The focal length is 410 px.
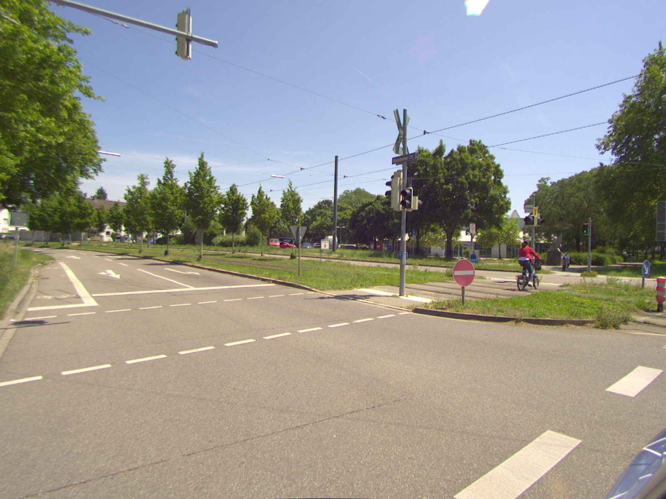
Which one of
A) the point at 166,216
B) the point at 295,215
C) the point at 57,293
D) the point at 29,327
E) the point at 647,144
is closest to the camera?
the point at 29,327

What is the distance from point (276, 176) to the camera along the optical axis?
43216mm

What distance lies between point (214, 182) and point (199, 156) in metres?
1.99

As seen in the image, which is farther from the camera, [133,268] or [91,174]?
[91,174]

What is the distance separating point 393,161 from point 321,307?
4.83 m

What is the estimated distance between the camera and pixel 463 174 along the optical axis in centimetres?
4128

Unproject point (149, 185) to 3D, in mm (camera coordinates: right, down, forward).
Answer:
(-16808, -5680, 37433)

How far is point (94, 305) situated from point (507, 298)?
1061cm

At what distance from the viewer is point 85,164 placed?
37882 mm

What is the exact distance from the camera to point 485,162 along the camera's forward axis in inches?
1730

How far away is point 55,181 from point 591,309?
48724 millimetres

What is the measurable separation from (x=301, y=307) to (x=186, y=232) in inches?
2768

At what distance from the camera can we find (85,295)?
1137 cm

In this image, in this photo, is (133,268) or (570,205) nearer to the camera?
(133,268)

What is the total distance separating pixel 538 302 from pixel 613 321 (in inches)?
99.8

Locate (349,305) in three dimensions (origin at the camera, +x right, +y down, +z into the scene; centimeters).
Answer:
(40, 130, 1011)

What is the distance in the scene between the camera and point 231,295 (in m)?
11.6

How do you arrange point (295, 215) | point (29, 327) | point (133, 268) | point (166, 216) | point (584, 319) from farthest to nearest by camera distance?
point (295, 215), point (166, 216), point (133, 268), point (584, 319), point (29, 327)

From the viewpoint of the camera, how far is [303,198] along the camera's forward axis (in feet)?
115

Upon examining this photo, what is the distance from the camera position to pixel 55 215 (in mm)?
53868

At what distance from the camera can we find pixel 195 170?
2592cm

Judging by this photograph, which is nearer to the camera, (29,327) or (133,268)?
(29,327)

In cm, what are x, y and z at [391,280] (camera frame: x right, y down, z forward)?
(231, 119, 1649)
